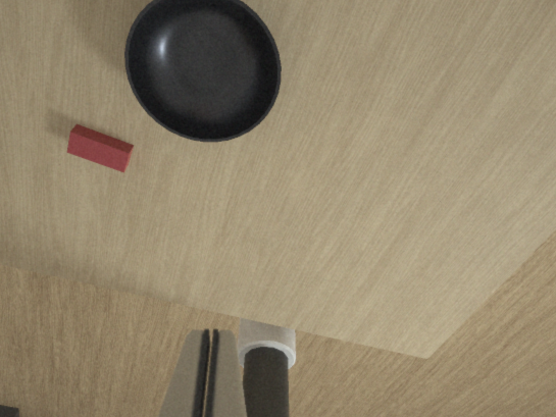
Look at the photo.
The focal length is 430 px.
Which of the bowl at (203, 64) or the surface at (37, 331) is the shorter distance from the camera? The bowl at (203, 64)
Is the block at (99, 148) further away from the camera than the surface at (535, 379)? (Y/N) N
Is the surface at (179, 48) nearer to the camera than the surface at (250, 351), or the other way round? The surface at (179, 48)
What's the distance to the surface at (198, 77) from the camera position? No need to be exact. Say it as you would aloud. Thirty-nine centimetres
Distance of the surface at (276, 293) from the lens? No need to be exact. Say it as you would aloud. Fifty-eight centimetres
